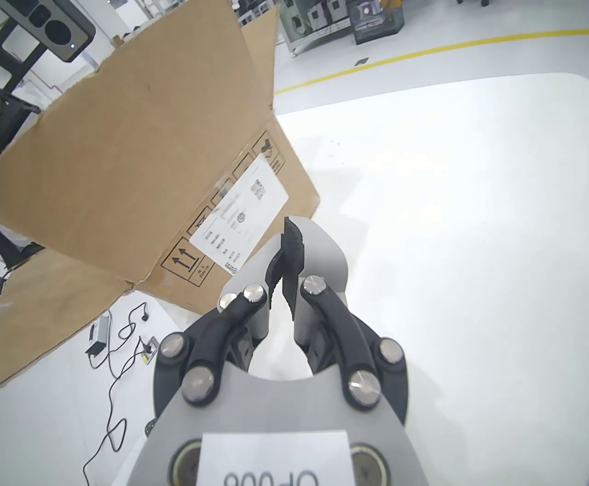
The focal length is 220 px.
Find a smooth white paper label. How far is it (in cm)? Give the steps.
Position in the image: (230, 233)
Edges: (210, 258), (276, 176)
Size in pixels = √((276 − 210)² + (258 − 176)²) = 105 px
Real size ≈ 12.4 cm
Distance from the camera = focal length × real size / size in pixels = 220 × 12.4 / 105 = 26.0 cm
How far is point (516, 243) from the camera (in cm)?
20.0
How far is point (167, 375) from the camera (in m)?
0.062
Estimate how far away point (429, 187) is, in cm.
28.2
